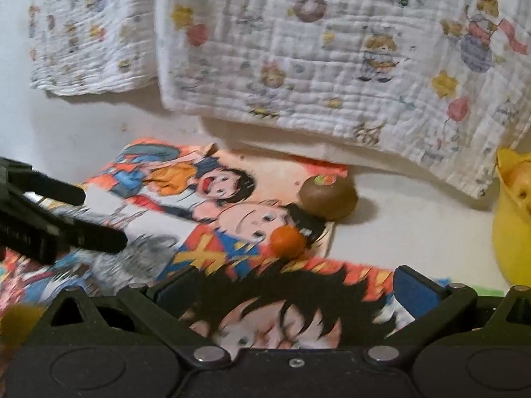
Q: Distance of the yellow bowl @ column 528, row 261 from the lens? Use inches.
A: Roughly 7.9 inches.
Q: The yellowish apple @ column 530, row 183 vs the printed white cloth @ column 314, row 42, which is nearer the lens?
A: The yellowish apple.
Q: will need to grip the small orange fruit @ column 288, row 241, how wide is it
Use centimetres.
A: Roughly 3.6 centimetres.
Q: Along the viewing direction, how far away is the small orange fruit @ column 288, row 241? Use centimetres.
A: Roughly 27.1 centimetres.
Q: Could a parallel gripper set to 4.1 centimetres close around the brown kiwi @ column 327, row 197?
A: No.
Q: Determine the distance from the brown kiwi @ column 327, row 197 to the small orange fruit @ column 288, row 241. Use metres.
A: Roughly 0.068 metres.
